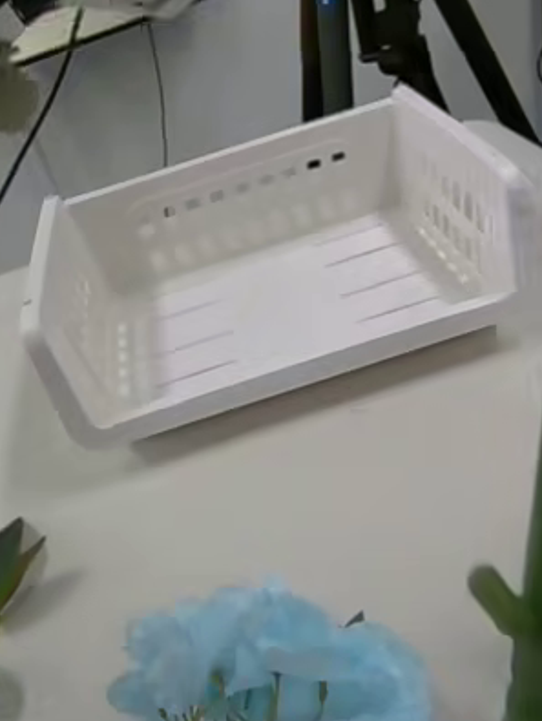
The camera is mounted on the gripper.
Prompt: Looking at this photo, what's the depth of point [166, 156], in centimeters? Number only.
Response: 221.8

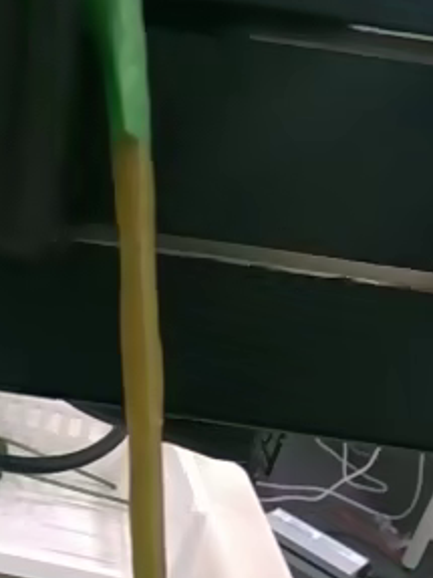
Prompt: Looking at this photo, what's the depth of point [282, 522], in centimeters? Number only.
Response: 258.9

